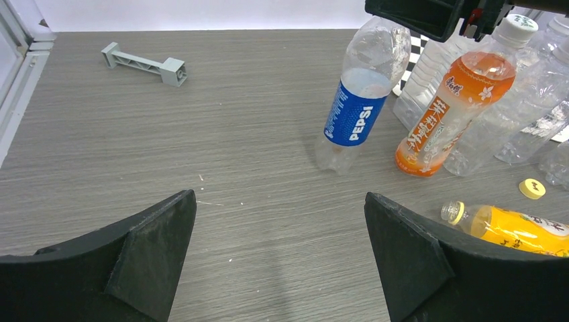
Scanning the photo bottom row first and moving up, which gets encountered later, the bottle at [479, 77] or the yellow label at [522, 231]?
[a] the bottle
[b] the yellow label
[a] the bottle
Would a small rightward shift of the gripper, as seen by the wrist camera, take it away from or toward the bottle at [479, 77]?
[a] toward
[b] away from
[a] toward
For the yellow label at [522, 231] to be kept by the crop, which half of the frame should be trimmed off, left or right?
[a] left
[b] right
[a] left
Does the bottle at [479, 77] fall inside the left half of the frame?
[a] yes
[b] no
[b] no
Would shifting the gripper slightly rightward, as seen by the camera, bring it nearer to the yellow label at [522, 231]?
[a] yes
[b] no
[a] yes
